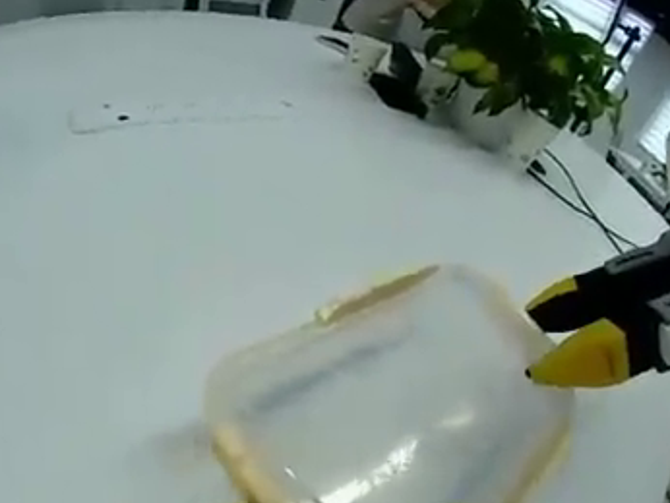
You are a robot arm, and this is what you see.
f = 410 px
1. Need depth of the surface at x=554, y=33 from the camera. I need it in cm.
Roughly 50.9 centimetres.
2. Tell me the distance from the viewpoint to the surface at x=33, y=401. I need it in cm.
Roughly 14.9 centimetres.
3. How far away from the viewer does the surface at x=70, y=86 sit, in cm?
Roughly 38.1 centimetres.
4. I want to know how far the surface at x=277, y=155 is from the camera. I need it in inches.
Roughly 15.3 inches.
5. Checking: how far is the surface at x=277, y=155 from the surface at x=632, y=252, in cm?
Roughly 31.2 centimetres.
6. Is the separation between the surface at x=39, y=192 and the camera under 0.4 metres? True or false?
True.
